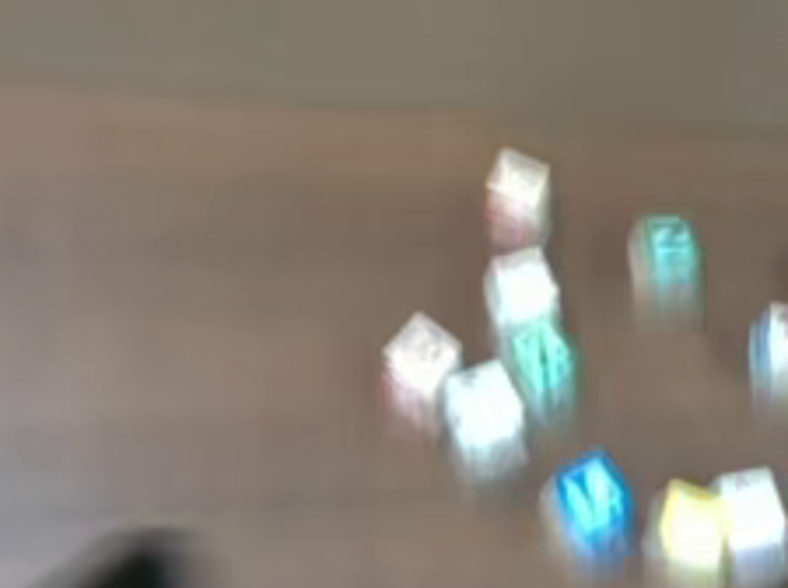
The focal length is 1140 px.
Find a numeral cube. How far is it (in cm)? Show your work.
Position in the image: (422, 351)
Edge pixels: (400, 418), (434, 323)
Size in pixels = sqrt((434 - 400)^2 + (418 - 323)^2) = 101 px
True size: about 5.7 cm
Distance = focal length * true size / size in pixels = 1140 * 5.7 / 101 = 64.3 cm
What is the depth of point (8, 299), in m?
0.60
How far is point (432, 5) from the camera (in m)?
0.59
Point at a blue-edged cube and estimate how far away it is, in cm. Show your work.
Position in the image: (586, 495)
Edge pixels: (573, 462), (609, 568)
Size in pixels = sqrt((609 - 573)^2 + (568 - 462)^2) = 112 px
True size: about 5.6 cm
Distance = focal length * true size / size in pixels = 1140 * 5.6 / 112 = 57.0 cm
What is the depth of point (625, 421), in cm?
62.7
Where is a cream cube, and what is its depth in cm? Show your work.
Position in the image: (758, 530)
Edge pixels: (744, 470), (765, 584)
Size in pixels = sqrt((765 - 744)^2 + (584 - 470)^2) = 116 px
True size: about 6.1 cm
Distance = focal length * true size / size in pixels = 1140 * 6.1 / 116 = 59.9 cm
